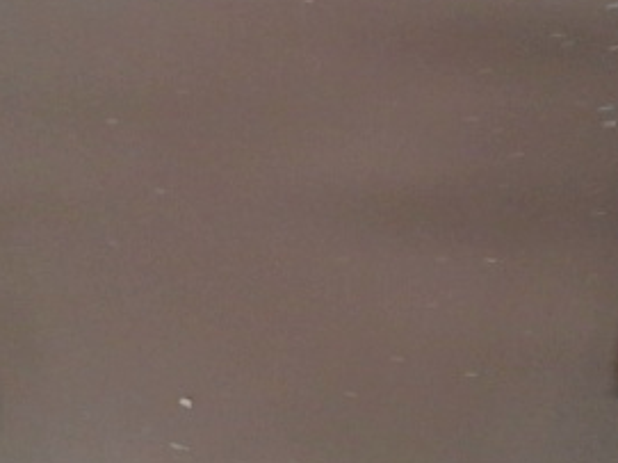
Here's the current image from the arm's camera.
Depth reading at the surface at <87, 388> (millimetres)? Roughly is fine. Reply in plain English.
I'd say 595 mm.

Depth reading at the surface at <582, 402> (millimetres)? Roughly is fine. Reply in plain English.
I'd say 584 mm.

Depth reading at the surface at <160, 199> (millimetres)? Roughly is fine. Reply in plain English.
I'd say 538 mm.

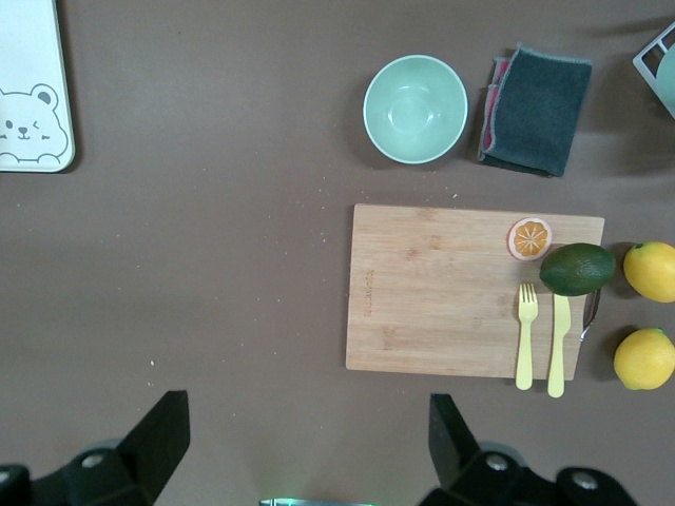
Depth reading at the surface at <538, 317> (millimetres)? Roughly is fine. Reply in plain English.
I'd say 559 mm.

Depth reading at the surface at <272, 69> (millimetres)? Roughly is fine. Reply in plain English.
I'd say 514 mm.

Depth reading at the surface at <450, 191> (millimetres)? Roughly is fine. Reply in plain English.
I'd say 539 mm.

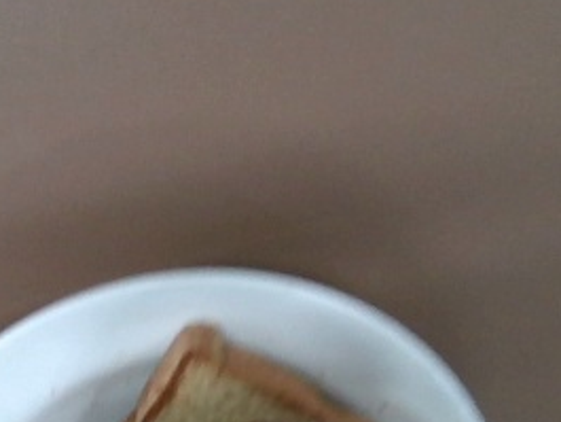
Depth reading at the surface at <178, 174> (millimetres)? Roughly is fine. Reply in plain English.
I'd say 273 mm.

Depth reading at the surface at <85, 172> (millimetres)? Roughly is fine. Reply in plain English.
I'd say 265 mm.

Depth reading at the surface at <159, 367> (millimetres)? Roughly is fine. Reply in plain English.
I'd say 252 mm.

